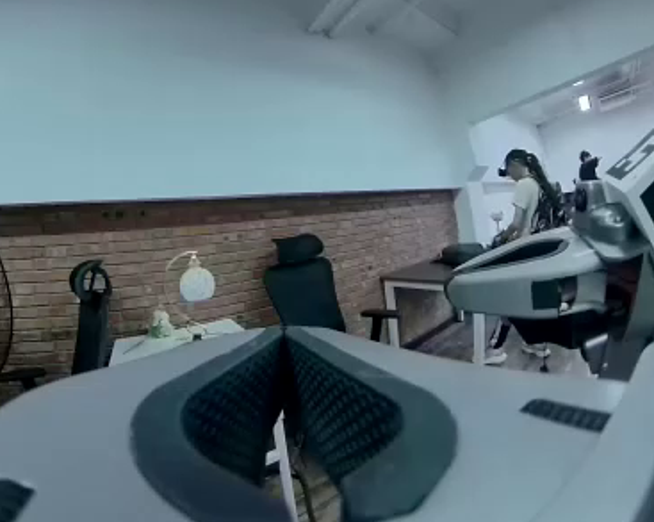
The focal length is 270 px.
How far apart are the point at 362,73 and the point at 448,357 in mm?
2510

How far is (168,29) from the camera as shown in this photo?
100.7cm

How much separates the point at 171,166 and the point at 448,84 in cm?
318.9

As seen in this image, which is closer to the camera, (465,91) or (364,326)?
(364,326)

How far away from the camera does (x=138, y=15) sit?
0.883 metres

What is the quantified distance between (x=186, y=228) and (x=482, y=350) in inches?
76.84

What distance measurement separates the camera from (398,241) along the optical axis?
236.4cm

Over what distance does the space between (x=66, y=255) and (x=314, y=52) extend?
2.125m

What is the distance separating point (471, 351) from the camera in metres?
2.254

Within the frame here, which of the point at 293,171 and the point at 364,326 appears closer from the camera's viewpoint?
the point at 293,171

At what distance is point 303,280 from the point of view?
156.9 cm

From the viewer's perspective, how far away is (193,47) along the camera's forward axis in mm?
1116

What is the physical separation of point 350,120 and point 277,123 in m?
0.653

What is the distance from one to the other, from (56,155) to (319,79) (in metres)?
1.757

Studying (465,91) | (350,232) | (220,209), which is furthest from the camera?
(465,91)

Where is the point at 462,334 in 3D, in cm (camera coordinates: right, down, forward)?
(133.3, 75.1, 262.2)

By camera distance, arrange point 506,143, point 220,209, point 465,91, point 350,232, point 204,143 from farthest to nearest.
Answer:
1. point 506,143
2. point 465,91
3. point 350,232
4. point 220,209
5. point 204,143

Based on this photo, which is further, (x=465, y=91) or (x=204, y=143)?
(x=465, y=91)

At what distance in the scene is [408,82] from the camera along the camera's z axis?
236.5 centimetres

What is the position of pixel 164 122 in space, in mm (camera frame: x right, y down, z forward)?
(-828, -689, 1085)

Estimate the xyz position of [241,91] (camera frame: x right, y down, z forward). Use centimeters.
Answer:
(-49.8, -100.3, 132.7)

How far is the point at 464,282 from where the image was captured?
17.7 cm

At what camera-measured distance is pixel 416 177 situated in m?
2.327
